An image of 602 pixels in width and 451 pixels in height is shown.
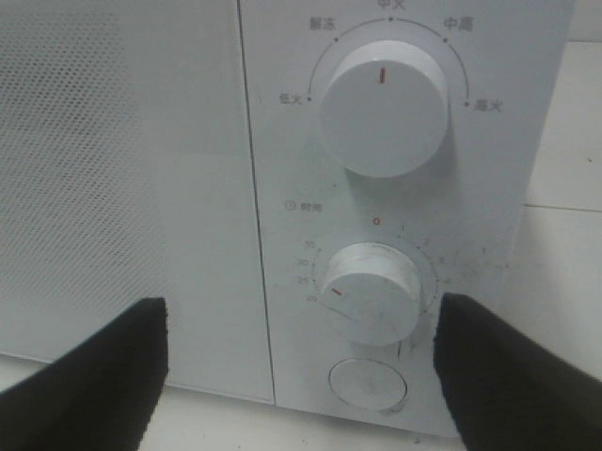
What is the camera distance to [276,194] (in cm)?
17.7

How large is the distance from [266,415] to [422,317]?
0.383 feet

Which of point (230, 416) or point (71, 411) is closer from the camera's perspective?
point (71, 411)

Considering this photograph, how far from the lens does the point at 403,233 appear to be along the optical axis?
0.172 metres

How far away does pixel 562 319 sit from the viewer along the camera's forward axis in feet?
1.021

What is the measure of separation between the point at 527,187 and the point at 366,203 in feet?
0.171

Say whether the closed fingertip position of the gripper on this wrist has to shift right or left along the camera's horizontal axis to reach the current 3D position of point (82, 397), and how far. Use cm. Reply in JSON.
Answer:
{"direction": "left", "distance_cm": 3.5}

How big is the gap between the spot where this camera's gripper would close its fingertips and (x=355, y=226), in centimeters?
6.3

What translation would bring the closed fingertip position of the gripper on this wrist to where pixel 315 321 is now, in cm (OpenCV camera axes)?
(0.6, 1.9, 8.6)

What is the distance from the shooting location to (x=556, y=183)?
0.442 m

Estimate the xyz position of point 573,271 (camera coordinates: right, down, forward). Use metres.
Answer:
(0.201, 0.047, 0.350)

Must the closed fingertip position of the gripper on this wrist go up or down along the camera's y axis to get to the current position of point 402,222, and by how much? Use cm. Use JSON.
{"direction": "up", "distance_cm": 2.6}

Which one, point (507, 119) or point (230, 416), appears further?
point (230, 416)

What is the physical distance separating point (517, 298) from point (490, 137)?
220 millimetres

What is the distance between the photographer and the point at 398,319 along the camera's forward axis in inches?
6.80

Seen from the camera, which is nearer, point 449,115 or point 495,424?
point 495,424

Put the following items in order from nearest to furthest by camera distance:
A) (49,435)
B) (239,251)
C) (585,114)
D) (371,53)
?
(49,435), (371,53), (239,251), (585,114)

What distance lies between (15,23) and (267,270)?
0.129 m

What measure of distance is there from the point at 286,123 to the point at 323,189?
0.090ft

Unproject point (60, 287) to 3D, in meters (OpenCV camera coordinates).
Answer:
(-0.119, 0.040, 0.236)

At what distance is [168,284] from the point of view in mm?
216

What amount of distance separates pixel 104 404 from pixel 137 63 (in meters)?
0.118

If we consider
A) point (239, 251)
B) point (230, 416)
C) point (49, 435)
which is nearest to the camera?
point (49, 435)

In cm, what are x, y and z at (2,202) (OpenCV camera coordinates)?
(-13.5, -0.2, 21.5)

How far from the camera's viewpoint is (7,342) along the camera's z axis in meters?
0.274

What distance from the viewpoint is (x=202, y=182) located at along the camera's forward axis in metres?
0.182

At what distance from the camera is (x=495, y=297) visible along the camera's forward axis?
178 millimetres
